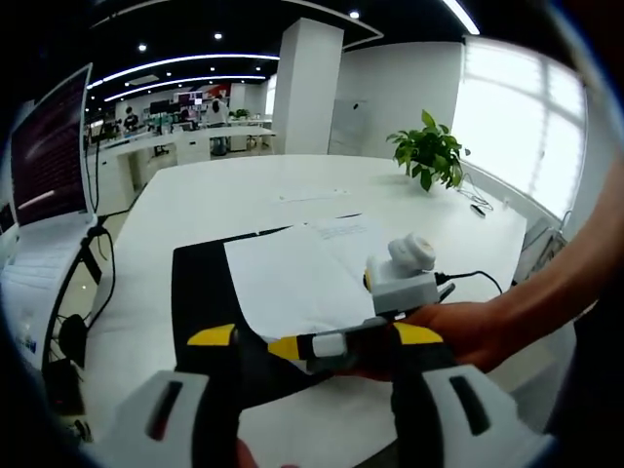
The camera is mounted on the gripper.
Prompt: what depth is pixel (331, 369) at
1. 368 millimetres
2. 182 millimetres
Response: 2. 182 millimetres

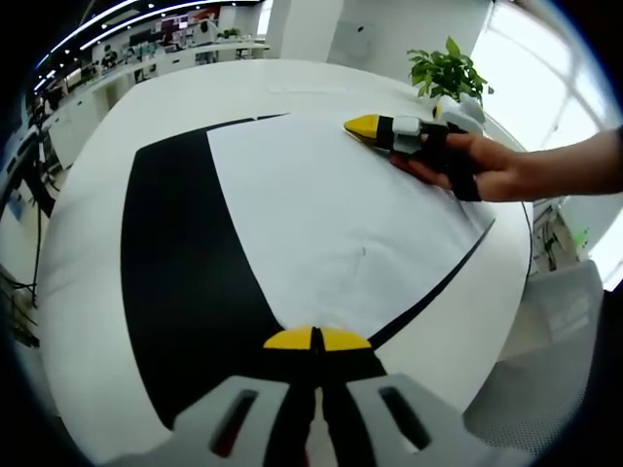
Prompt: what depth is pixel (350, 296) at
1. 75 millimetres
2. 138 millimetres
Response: 2. 138 millimetres

